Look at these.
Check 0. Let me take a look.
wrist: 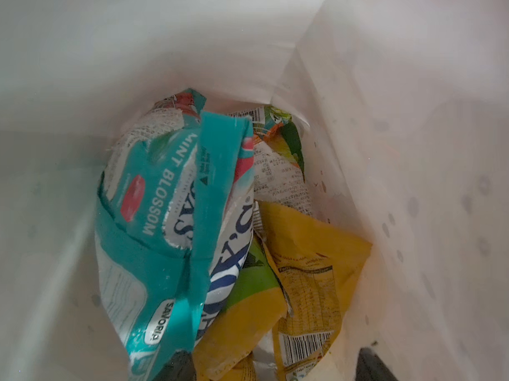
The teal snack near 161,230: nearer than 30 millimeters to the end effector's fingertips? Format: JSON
{"value": false}

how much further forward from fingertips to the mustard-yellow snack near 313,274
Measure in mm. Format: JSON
{"value_mm": 69}

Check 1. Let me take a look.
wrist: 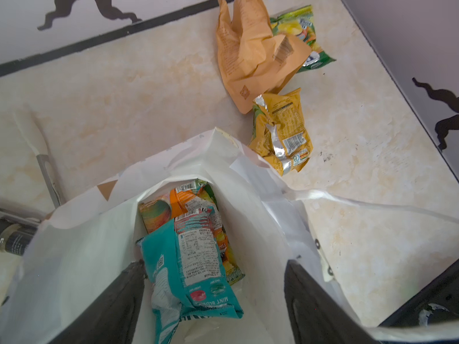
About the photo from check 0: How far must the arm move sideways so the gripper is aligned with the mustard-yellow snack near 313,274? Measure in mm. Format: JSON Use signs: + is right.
{"right_mm": 26}

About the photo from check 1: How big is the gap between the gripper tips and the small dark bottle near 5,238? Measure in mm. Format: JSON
{"value_mm": 366}

